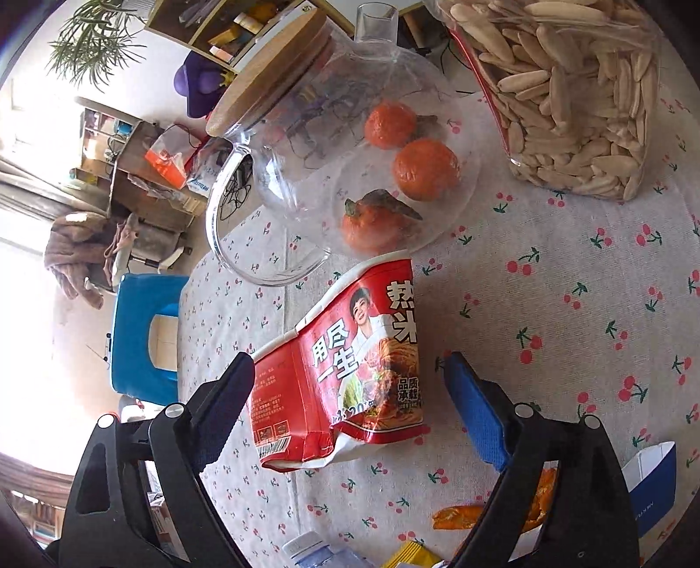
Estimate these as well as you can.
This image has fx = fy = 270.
the spot at (x=192, y=209) distance from the crushed red noodle cup at (x=345, y=372) - 186.8 centimeters.
